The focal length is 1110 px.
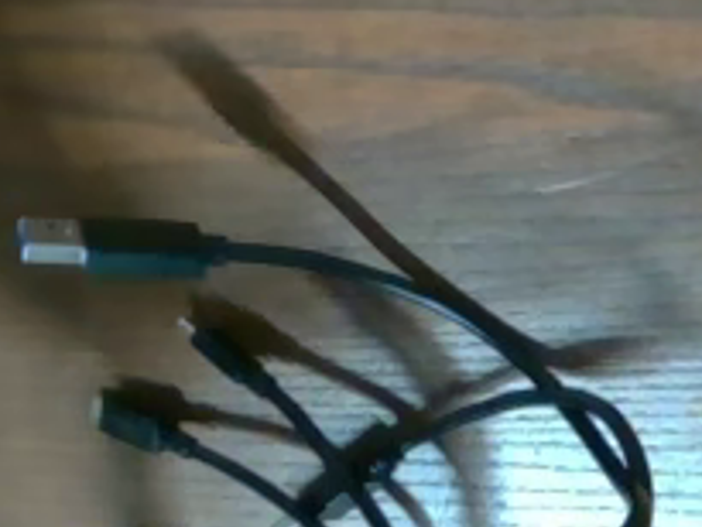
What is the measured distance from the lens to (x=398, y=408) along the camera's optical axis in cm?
28.4

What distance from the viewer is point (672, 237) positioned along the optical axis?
0.250 m

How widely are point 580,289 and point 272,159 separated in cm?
8.4

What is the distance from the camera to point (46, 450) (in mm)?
328

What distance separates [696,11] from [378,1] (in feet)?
0.242

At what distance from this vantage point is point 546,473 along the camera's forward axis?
0.272 meters

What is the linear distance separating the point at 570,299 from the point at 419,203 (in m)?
0.043

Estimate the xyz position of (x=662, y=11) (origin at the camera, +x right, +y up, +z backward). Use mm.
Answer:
(69, 55, -243)

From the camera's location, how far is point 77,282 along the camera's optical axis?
313 mm

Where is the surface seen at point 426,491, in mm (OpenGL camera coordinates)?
(20, -59, -285)

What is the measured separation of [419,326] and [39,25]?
0.129 metres

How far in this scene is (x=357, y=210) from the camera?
0.278 metres

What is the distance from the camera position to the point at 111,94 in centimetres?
29.8

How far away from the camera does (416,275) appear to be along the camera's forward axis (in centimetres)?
27.5

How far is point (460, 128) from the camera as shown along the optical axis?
0.265 metres

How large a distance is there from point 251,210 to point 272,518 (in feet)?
0.278

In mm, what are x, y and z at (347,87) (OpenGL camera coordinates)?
(0, 43, -273)

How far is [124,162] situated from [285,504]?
0.101 meters

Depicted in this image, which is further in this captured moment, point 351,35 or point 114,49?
point 114,49
